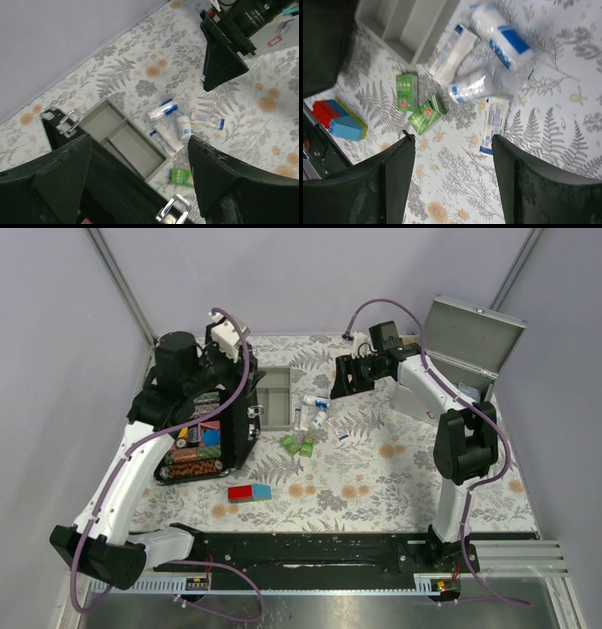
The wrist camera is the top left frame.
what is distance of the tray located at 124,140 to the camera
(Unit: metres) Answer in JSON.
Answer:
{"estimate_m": 0.507}
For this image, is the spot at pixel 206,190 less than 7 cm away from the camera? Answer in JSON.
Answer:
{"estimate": false}
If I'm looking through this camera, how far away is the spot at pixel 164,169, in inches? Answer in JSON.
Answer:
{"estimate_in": 18.5}
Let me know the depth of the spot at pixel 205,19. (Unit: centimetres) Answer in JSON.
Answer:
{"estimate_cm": 28.8}
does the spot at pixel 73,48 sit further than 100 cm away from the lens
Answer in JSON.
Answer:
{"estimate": false}
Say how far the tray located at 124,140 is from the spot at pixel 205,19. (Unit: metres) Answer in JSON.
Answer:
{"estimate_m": 0.333}
